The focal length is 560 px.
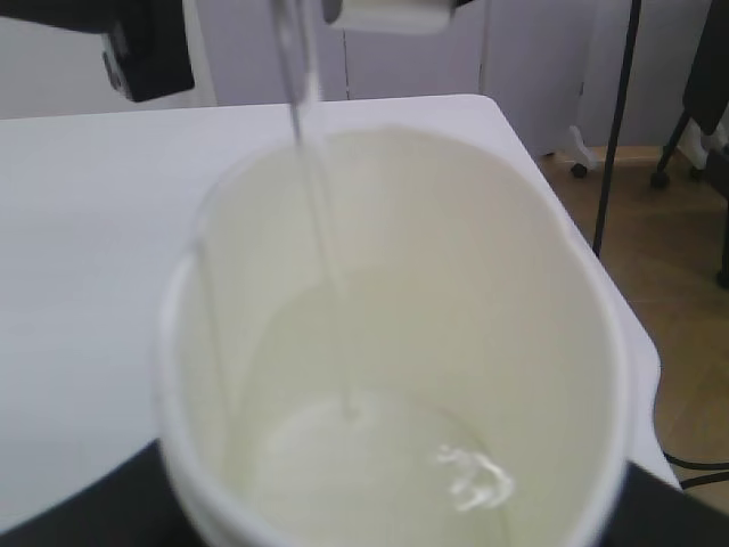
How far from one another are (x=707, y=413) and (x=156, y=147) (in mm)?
1103

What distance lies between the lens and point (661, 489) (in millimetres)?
72

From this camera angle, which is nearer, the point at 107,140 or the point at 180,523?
the point at 180,523

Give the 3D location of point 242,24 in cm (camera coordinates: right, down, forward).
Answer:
(-30.8, -57.9, 141.6)

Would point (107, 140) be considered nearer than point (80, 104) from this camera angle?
Yes

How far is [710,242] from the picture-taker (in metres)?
1.543

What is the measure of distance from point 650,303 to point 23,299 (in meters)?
1.353

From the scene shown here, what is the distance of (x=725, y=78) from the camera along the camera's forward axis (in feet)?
4.440

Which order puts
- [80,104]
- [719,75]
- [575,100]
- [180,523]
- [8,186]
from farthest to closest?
[575,100]
[719,75]
[80,104]
[8,186]
[180,523]

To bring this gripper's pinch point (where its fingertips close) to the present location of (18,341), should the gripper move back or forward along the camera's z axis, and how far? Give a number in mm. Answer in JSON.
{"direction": "forward", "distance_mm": 178}

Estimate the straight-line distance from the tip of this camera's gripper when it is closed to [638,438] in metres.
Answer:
0.163

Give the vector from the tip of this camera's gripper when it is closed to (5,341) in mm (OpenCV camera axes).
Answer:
(-192, 14, 178)

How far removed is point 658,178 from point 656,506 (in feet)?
6.472

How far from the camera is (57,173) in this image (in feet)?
1.535

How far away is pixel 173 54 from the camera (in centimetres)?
11.6

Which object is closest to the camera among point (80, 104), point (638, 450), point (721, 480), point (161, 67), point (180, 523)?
point (180, 523)

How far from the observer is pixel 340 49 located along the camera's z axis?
152.5 cm

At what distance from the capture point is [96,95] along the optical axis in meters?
0.741

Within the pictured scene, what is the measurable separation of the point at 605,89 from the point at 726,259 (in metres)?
0.666

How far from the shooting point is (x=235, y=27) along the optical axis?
4.646 feet

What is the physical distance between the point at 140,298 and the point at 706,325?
1.324 metres

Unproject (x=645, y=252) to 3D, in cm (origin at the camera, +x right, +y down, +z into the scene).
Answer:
(75.4, -0.7, 151.6)

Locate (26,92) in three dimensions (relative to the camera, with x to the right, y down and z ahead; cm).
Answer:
(-41.9, -20.1, 70.1)

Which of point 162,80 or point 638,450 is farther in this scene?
point 638,450

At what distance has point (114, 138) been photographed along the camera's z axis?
1.717ft

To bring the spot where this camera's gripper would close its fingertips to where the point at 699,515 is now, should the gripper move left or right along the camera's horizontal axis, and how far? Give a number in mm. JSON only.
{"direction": "right", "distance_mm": 37}
